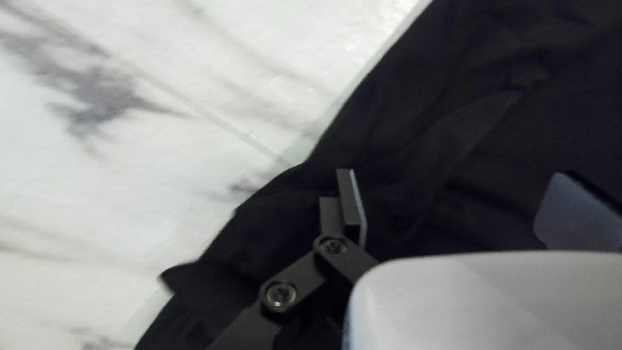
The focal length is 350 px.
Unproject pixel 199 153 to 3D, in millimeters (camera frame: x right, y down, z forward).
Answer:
(-61, -12, 189)

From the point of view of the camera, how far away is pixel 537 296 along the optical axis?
0.071 metres

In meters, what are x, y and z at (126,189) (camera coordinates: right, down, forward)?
(-0.104, 0.008, 0.193)

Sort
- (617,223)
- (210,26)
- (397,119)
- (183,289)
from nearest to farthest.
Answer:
1. (617,223)
2. (210,26)
3. (397,119)
4. (183,289)

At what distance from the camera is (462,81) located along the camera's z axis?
187 millimetres

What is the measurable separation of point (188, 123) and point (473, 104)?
0.508 feet

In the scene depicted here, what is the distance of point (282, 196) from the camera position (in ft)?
0.642

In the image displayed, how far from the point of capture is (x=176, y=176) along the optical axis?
193 mm

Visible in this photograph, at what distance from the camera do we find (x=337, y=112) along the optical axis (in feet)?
0.622

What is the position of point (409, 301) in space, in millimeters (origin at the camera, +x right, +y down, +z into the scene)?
(20, 26, 71)

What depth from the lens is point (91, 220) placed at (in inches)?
7.84

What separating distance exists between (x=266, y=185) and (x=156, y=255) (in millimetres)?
87

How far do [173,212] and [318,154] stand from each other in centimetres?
9.4

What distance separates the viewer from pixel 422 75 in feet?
0.582

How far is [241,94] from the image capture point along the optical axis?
0.579 ft

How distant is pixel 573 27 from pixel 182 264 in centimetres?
25.4

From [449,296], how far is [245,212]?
14.5 centimetres

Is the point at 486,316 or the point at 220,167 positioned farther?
the point at 220,167

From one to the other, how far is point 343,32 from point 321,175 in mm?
73

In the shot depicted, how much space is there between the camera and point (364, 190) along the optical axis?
7.88 inches

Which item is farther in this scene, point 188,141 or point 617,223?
point 188,141

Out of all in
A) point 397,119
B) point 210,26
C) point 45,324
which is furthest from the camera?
point 45,324
